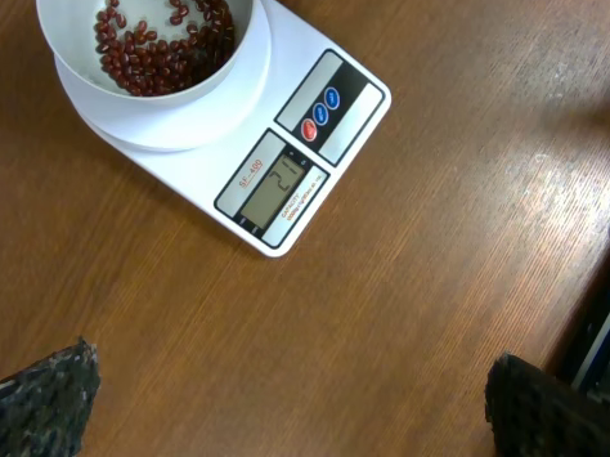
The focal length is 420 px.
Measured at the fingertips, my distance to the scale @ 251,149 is 0.219 m.
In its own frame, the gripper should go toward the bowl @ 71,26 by 0.136 m left and 0.070 m up.
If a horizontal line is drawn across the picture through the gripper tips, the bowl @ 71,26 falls above it.
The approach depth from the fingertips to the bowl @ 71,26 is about 0.204 m.
